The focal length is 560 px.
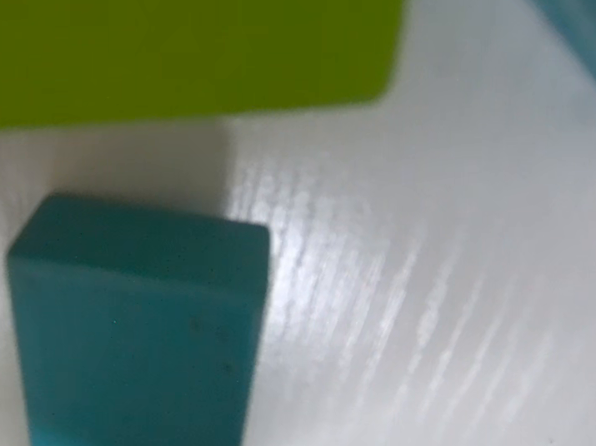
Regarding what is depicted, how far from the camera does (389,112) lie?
75 millimetres

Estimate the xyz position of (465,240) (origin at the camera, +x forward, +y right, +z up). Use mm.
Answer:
(89, 22, -2)

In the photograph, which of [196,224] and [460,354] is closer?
[196,224]

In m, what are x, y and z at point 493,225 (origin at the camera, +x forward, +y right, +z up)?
(0.089, 0.025, 0.000)

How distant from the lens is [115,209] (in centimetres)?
6.7

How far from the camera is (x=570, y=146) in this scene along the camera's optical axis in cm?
8.5

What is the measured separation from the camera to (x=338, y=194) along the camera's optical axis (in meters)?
0.079

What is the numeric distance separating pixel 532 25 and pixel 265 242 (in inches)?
1.48

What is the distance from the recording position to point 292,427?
0.337 feet

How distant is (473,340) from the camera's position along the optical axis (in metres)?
0.101

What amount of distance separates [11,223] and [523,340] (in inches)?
3.23

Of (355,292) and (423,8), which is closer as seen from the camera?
(423,8)

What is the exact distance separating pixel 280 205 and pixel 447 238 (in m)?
0.025

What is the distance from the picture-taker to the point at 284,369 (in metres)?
0.094

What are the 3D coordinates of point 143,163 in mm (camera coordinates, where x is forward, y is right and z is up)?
(68, -19, 7)

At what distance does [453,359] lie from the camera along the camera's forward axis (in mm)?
102

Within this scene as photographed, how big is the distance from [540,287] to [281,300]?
1.54 inches

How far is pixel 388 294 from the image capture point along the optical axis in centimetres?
9.1
